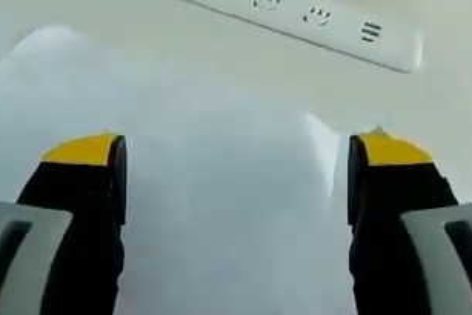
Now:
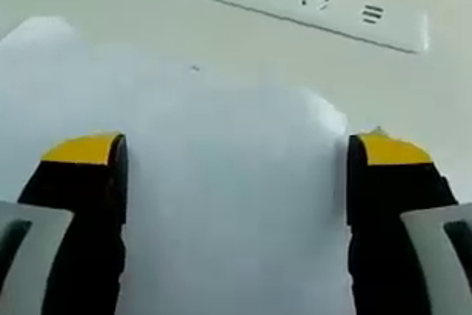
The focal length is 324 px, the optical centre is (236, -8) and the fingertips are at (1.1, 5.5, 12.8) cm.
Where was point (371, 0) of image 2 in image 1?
[370, 17]
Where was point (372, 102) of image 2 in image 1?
[367, 117]
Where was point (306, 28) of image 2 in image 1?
[306, 44]
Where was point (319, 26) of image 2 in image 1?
[318, 44]
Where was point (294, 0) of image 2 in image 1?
[295, 16]
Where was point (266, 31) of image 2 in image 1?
[267, 46]
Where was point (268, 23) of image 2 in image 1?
[269, 38]
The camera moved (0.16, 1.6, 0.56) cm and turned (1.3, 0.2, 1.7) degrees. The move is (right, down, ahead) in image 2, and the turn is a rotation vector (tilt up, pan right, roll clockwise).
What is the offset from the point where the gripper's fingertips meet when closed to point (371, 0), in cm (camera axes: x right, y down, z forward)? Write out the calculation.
In image 1: (370, 17)
Lens distortion: small
With the camera's turn undone = (370, 17) rotated by (-1.3, -0.2, -1.7) degrees = (370, 20)
Shift in y = 20 - 0 = 20 px
Pixels from centre = 20 - (-8) = 28 px
Depth = (focal length × move down - pixels from centre × move ahead) / shift = (324 × 1.6 - 28 × 0.56) / 20 = (518.4 - 15.68) / 20 = 502.72 / 20 = 25.1 cm
Right of the camera ≈ 11.1 cm
Down from the camera ≈ 0.7 cm
From the fingertips = (right, down, depth) - fingertips = (11.1, 0.7, 25.1) - (1.1, 5.5, 12.8) = (10.0, -4.8, 12.3) cm
Is that point where the fingertips would close? no
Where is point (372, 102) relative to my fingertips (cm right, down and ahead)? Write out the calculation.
In image 1: (367, 117)
Lens distortion: too large to triangulate
Depth by eye ≈ 14.8 cm
Right of the camera ≈ 6.9 cm
Down from the camera ≈ 5.6 cm
From the fingertips = (right, down, depth) - fingertips = (6.9, 5.6, 14.8) - (1.1, 5.5, 12.8) = (5.8, 0.1, 2.0) cm
Is that point where the fingertips would close? no
